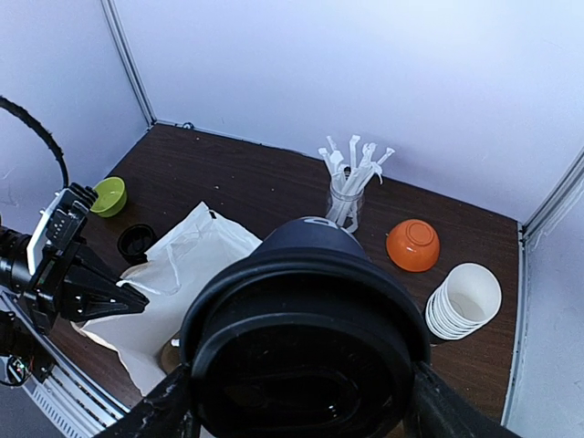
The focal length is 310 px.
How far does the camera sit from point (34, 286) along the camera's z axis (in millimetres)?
185

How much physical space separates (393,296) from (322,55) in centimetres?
60.2

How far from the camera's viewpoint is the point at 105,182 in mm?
705

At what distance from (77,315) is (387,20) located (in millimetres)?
625

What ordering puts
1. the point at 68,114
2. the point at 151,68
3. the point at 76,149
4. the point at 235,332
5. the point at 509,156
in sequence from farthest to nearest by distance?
the point at 151,68 > the point at 76,149 > the point at 68,114 > the point at 509,156 > the point at 235,332

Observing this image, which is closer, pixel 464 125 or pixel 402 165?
pixel 464 125

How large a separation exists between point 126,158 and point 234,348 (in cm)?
91.7

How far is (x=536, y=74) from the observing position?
1.313 ft

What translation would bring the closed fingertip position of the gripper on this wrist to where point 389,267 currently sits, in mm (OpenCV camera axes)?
(184, 48, 506)

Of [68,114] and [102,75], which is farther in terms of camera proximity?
[102,75]

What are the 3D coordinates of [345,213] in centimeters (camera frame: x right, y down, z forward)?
(9.4, -0.5, 59.1)

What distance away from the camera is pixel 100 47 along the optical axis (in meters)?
0.664

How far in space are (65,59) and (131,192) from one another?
41.4 cm

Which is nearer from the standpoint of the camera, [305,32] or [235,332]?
[235,332]

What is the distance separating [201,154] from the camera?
0.811 metres

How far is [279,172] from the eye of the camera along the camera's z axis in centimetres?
76.0

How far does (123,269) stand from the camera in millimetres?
610

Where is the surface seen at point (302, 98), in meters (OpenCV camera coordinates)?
(0.013, -0.270, 0.675)

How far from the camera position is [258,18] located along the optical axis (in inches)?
21.94

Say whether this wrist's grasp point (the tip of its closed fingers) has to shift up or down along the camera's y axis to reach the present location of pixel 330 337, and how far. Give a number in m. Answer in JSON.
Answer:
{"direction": "up", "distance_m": 0.022}

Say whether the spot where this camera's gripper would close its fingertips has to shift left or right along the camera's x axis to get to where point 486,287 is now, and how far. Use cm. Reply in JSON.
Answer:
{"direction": "right", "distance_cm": 25.8}

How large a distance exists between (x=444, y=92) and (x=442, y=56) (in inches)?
2.98

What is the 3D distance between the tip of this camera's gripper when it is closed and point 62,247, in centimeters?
20.9

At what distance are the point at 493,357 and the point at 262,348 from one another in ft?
1.952

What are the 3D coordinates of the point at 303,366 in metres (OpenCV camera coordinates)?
(0.002, 0.044, 0.084)

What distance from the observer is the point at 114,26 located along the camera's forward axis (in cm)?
66.2

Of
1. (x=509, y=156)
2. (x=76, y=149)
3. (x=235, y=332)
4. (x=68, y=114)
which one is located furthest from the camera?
(x=76, y=149)
